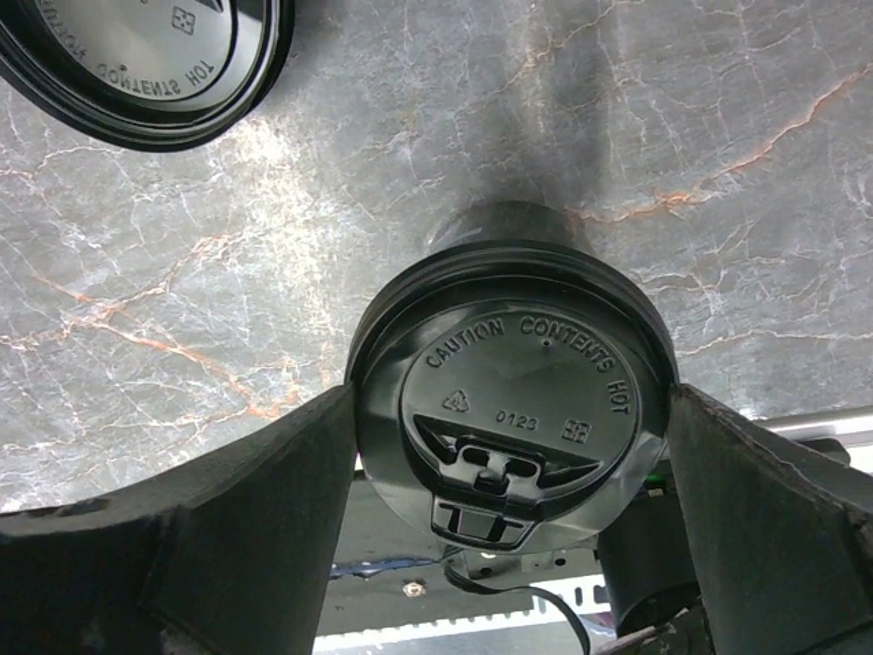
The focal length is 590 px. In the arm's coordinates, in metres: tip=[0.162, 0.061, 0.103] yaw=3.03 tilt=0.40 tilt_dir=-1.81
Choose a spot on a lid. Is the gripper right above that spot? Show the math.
Lid: at (148, 71)
Spot straight below the gripper: (510, 395)
Gap right in the picture ~ -0.109 m
Gap up in the picture ~ 0.070 m
Picture right, in the arm's axes = (cos(yaw), sin(yaw)) = (cos(3.03), sin(3.03)) = (-0.994, 0.111)
Picture up, in the arm's axes = (-sin(yaw), cos(yaw)) = (-0.111, -0.994)
Move = gap right * picture right + gap up * picture up = -0.109 * (-0.994, 0.111) + 0.070 * (-0.111, -0.994) = (0.101, -0.082) m
Goal = tip + move = (0.162, 0.061) + (0.101, -0.082) = (0.263, -0.021) m
Distance to move = sqrt(0.101**2 + (-0.082)**2) = 0.130 m
Lined up (within 0.02 m)? 0.130 >= 0.02, so no
